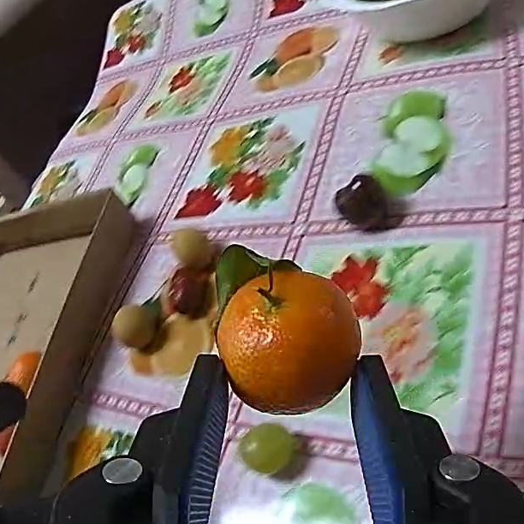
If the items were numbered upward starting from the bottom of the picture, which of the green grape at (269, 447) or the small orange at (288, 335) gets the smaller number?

the green grape

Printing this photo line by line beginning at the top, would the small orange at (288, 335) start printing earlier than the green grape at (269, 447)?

yes

